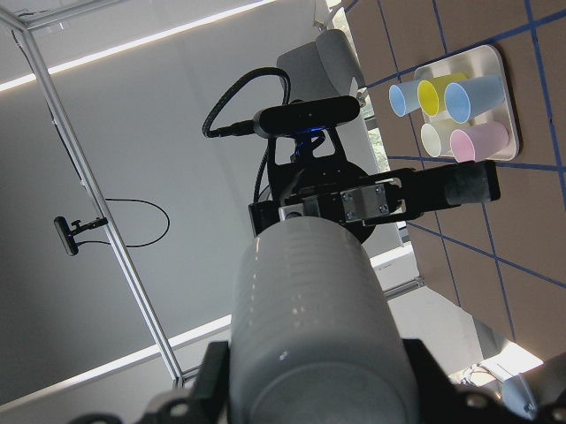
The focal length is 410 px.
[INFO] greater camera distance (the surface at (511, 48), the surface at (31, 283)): the surface at (31, 283)
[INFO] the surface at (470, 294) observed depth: 1160 millimetres
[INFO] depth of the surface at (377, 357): 119 millimetres
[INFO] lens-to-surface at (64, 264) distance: 2421 millimetres
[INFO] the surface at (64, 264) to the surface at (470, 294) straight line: 2220 millimetres
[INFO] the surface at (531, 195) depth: 779 millimetres
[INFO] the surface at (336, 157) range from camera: 318 millimetres
